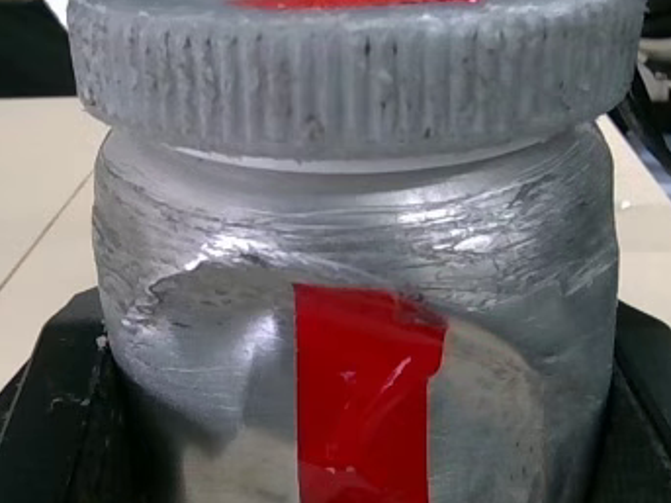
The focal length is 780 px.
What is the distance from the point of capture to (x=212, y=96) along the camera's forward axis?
0.06 metres

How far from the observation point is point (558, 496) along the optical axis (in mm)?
72

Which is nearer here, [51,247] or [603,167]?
[603,167]

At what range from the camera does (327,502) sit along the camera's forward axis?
67mm

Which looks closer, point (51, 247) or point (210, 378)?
point (210, 378)

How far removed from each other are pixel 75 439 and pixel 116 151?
0.03 metres

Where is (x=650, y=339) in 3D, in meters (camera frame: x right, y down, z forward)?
(0.030, 0.008, 0.077)

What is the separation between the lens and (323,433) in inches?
2.50

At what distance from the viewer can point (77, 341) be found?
7.5cm

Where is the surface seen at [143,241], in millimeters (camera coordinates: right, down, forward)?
(-16, -1, 63)

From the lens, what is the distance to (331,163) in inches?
2.19

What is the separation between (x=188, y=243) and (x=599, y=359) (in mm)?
37

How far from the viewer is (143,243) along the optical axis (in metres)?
0.06

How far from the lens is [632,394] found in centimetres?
7.1

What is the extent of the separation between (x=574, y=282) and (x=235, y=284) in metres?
0.03

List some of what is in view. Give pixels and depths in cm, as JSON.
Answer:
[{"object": "jar", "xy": [353, 433], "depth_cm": 6.3}]
